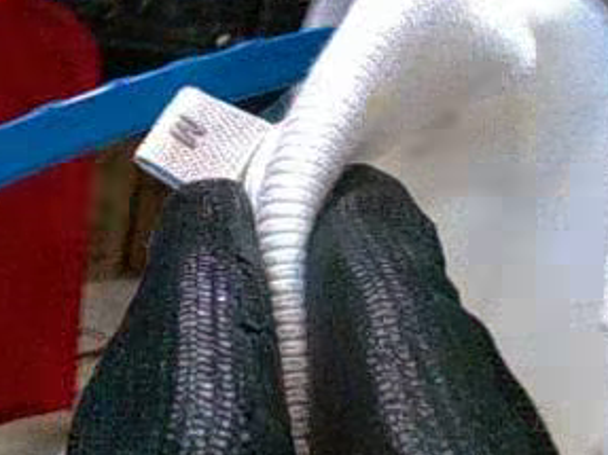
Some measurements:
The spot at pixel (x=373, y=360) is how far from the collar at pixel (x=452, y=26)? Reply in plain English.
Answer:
Measured in 3D, the distance from the collar at pixel (x=452, y=26) to the spot at pixel (x=373, y=360) is 4.7 cm.
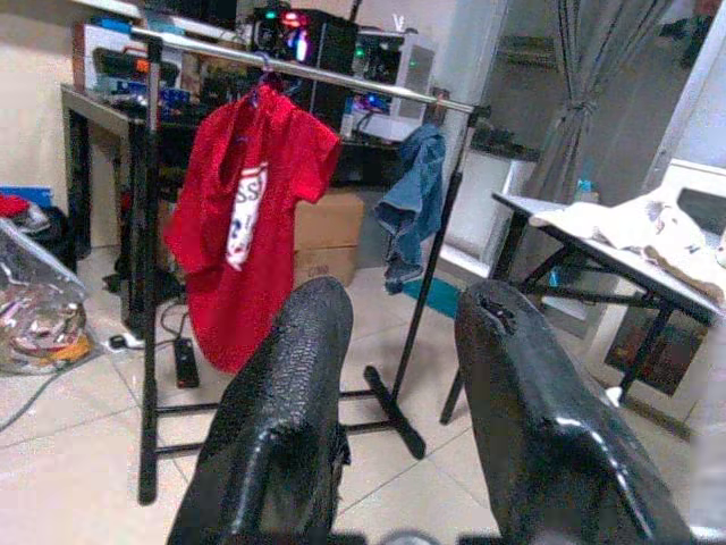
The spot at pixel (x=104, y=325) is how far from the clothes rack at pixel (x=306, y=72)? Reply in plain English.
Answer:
Measured in 3D, the distance from the clothes rack at pixel (x=306, y=72) to the spot at pixel (x=104, y=325) is 98.9 cm.
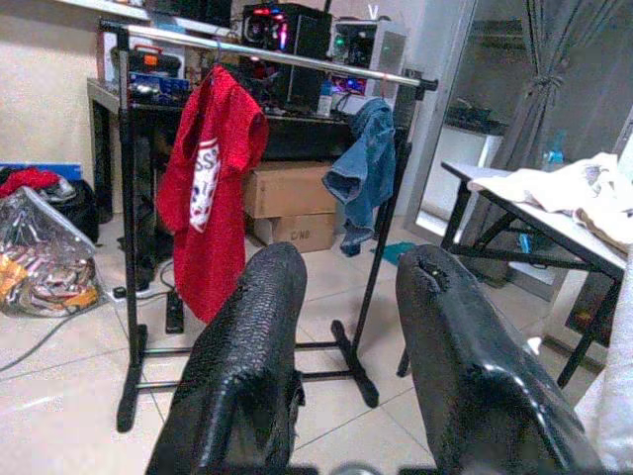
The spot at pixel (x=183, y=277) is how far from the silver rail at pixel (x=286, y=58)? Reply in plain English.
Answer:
Measured in 3D, the distance from the silver rail at pixel (x=286, y=58) to the spot at pixel (x=183, y=277) is 57.2 cm.
